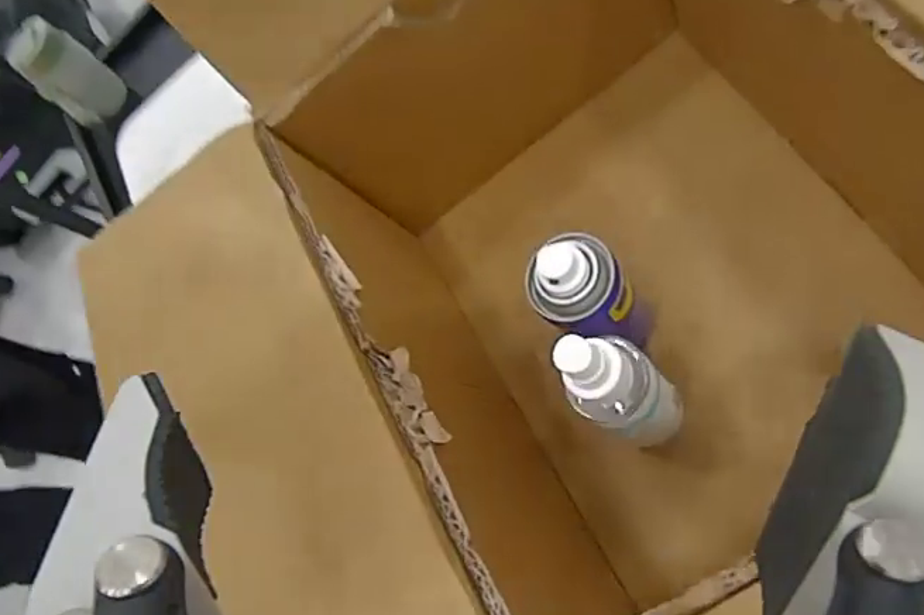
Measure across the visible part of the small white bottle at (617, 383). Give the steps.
True size ≈ 3.9 cm
Opposite edges: (598, 423), (636, 347)
Size in the image = √((636 − 598)² + (423 − 347)²) = 85 px
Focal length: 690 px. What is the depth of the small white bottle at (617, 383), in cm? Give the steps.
Distance = focal length × true size ÷ size in the image = 690 × 3.9 ÷ 85 = 31.7 cm
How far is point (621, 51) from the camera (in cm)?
43.1
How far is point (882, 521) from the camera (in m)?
0.07
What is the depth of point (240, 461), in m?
0.28
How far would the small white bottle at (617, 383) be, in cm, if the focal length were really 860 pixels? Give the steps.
Distance = focal length × true size ÷ size in the image = 860 × 3.9 ÷ 85 = 39.5 cm
